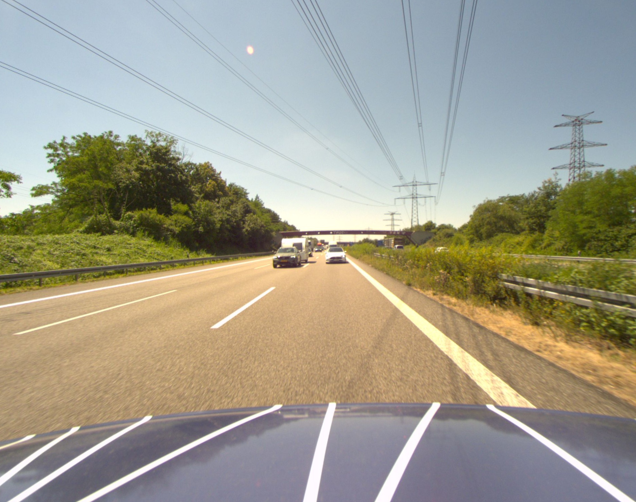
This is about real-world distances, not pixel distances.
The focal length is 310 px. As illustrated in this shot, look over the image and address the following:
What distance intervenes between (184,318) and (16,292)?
10967mm

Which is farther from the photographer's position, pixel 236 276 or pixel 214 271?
pixel 214 271

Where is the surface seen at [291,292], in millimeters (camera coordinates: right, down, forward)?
(-943, 1535, 11252)

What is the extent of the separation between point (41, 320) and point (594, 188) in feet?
137

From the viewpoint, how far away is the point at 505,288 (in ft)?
23.2

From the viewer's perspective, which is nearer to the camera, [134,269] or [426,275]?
[426,275]

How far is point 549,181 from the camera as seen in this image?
136 feet

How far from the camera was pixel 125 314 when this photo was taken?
8448 millimetres

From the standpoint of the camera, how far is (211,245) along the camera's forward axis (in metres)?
49.5

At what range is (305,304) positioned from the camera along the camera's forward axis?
29.1 ft

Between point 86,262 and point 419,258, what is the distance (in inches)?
850

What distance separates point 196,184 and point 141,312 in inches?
1830

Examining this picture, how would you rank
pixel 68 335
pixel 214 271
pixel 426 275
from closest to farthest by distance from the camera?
pixel 68 335 → pixel 426 275 → pixel 214 271

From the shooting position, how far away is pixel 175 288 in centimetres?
1380

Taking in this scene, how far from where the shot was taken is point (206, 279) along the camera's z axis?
1750 cm

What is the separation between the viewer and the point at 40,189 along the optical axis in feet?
121

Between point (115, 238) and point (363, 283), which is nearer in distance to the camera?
point (363, 283)

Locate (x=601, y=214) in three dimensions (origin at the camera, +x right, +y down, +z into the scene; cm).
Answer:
(2906, -375, 2994)

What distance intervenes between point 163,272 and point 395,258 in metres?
16.9

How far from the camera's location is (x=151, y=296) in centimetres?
1172

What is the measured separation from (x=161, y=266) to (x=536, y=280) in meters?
25.4

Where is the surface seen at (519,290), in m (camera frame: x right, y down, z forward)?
(4.42, 0.87, 6.49)

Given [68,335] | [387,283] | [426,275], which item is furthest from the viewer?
[387,283]
